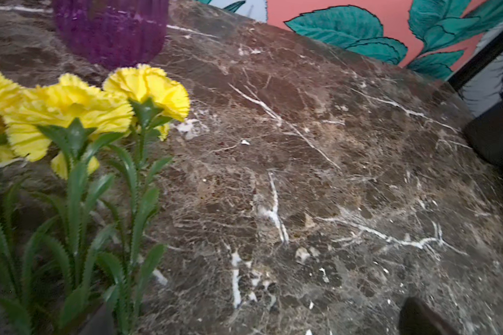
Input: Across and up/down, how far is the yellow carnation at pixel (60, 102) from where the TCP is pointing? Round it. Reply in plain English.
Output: The move is 12 cm to the left and 3 cm up.
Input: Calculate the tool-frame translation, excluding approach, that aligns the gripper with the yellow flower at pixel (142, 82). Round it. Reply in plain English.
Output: I'd say 9 cm to the left and 2 cm up.
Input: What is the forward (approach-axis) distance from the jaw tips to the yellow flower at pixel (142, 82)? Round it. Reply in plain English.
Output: Around 17 cm to go.
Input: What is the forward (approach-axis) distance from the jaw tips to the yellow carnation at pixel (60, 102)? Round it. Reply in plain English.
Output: 12 cm.
